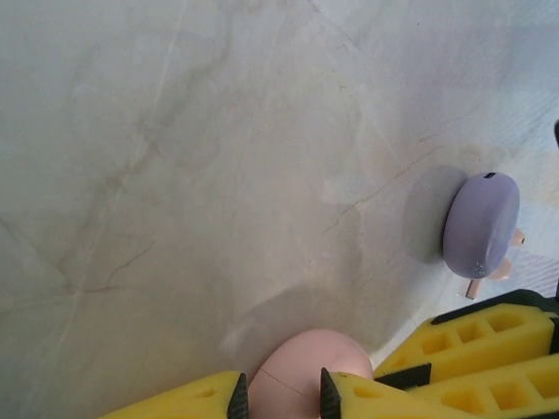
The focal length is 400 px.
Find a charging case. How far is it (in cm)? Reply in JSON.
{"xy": [479, 225], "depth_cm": 16.2}
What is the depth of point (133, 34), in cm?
6.0
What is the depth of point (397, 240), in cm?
14.7
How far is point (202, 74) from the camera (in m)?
0.071
